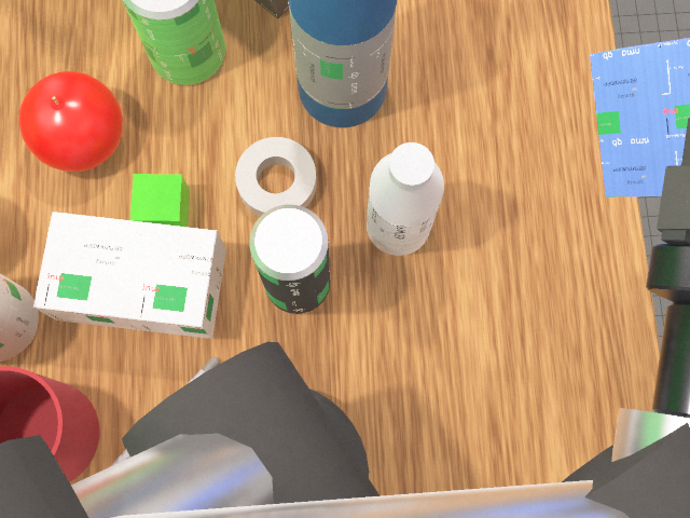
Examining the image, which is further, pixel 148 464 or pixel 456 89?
pixel 456 89

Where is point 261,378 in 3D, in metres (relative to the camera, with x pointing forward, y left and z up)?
(0.497, 0.046, -0.065)

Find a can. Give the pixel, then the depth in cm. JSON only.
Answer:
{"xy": [292, 257], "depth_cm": 60.5}

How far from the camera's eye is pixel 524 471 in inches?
27.71

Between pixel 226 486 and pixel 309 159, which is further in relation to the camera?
pixel 309 159

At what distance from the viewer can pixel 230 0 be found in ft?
2.62

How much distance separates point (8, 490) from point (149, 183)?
397 millimetres

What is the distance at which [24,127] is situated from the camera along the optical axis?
27.77 inches

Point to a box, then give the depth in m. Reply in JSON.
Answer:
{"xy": [130, 275], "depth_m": 0.679}

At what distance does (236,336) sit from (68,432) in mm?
156

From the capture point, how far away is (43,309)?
677 mm

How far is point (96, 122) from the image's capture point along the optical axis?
703mm

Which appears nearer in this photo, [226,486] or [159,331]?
[226,486]

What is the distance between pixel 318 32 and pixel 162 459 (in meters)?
0.31

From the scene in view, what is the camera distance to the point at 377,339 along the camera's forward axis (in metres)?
0.73

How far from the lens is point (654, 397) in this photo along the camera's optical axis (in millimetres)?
495

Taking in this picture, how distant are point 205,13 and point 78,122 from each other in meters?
0.13

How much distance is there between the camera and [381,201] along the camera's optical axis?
64.1 cm

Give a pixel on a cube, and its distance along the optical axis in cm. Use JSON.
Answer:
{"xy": [160, 199], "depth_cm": 71.5}

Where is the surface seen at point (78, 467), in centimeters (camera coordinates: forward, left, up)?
(68.2, 20.0, -15.7)
